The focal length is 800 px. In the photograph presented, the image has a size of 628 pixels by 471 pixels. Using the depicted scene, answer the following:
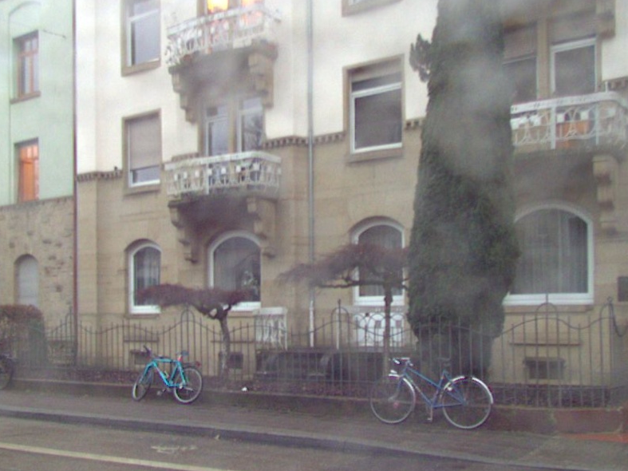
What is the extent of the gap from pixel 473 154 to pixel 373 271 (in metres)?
3.02

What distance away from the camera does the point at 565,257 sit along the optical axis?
16967mm

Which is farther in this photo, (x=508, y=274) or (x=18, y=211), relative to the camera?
(x=18, y=211)

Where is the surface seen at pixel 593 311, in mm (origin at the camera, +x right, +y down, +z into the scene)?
(5263, 1445, 15909)

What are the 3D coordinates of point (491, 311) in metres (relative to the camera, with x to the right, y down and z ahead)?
(2.55, 1.09, 11.95)

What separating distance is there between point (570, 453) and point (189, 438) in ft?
16.3

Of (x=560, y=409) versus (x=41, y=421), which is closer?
(x=560, y=409)

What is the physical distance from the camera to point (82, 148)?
2376 cm

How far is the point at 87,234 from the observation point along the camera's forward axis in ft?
76.9

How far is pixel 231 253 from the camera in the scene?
21652mm

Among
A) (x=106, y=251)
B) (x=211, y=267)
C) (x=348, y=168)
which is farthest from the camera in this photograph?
(x=106, y=251)

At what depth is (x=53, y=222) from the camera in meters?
24.4

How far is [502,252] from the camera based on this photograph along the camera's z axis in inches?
465

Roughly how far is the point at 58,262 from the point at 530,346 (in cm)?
1470

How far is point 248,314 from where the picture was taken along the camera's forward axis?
1997 centimetres

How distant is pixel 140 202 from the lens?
74.8 feet

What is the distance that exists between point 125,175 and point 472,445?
15.7 meters

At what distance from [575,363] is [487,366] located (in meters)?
4.55

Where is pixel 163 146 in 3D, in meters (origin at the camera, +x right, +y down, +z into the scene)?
(-4.29, -2.46, 22.46)

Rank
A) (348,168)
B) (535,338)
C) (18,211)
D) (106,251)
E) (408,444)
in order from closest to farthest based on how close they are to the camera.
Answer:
(408,444) < (535,338) < (348,168) < (106,251) < (18,211)

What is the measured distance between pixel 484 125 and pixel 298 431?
509 centimetres

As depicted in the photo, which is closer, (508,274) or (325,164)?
(508,274)

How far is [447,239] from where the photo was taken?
11970 millimetres
